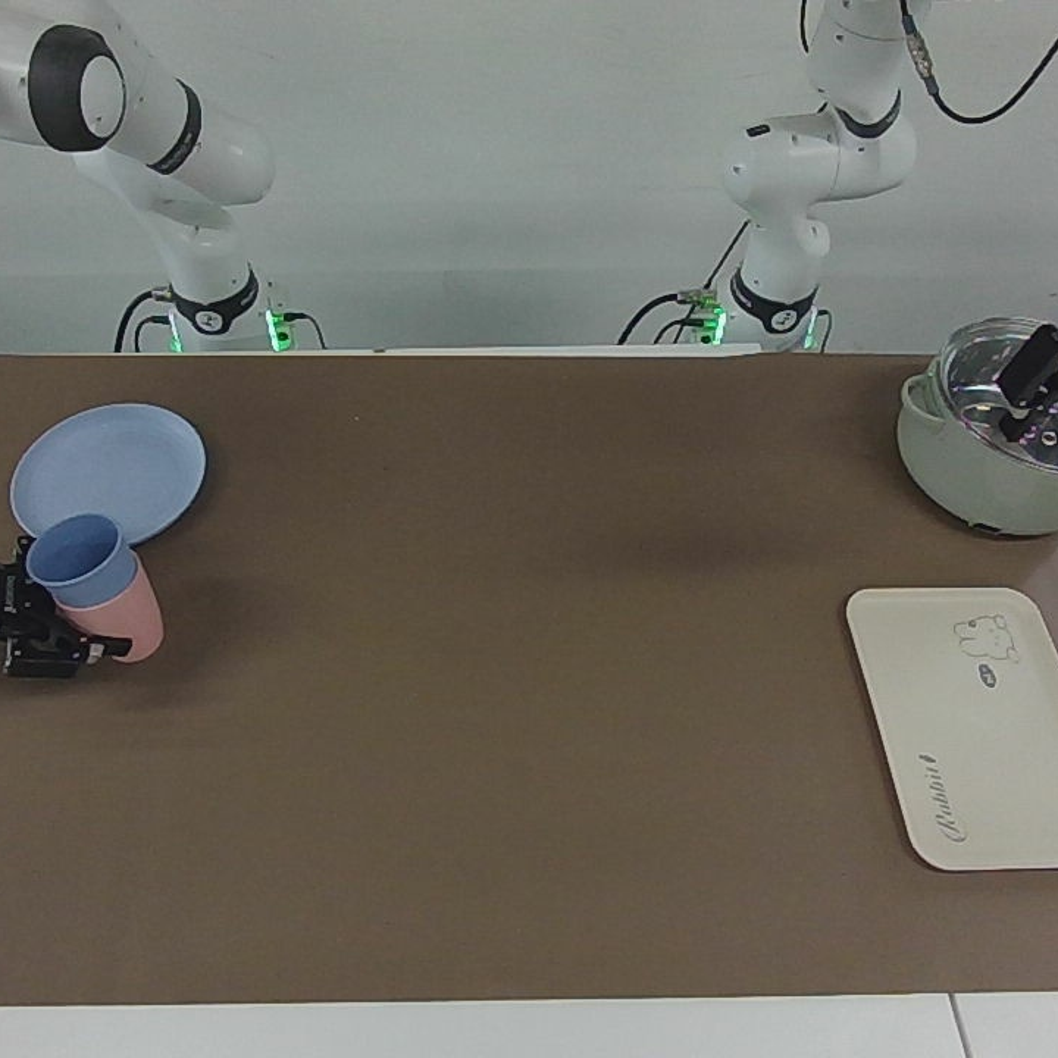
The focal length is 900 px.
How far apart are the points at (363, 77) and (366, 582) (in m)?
0.992
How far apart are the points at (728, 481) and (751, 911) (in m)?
0.512
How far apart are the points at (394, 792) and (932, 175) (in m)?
1.601
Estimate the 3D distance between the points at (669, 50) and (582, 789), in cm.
127.0
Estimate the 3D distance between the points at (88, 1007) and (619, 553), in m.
0.687
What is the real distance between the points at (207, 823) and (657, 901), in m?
0.433
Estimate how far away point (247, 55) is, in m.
1.508
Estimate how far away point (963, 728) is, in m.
0.936
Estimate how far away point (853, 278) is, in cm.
194.9
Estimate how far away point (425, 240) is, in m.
1.831
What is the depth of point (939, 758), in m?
0.914
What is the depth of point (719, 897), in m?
0.839
